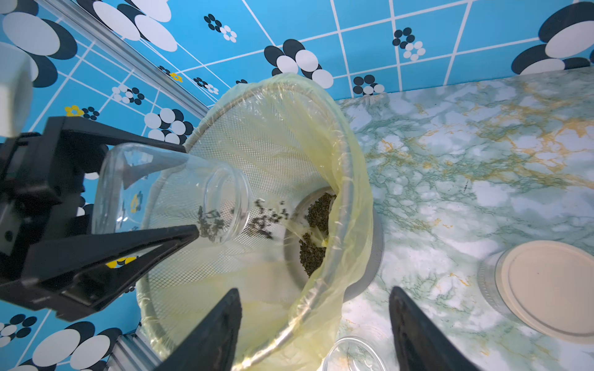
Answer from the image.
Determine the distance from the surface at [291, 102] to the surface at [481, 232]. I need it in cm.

34.5

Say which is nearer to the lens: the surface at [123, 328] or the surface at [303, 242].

surface at [303, 242]

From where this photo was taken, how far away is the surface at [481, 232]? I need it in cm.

32.9

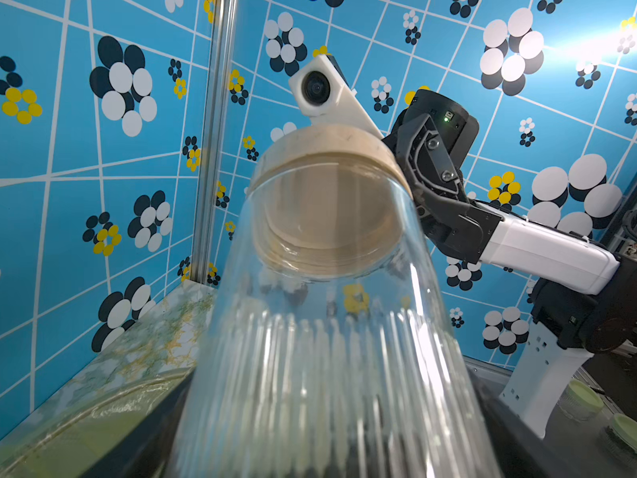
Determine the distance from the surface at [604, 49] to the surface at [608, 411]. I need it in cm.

83.1

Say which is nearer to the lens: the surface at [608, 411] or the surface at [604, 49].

surface at [604, 49]

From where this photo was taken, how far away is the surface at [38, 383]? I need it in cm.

44.8

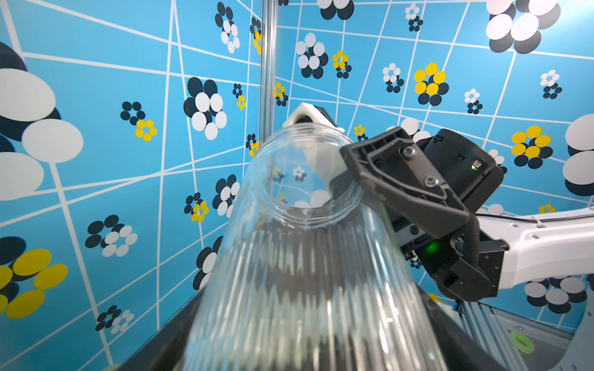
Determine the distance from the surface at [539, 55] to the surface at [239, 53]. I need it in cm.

71.4

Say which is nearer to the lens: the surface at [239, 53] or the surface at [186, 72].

surface at [186, 72]

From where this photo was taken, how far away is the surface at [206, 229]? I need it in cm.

58.1

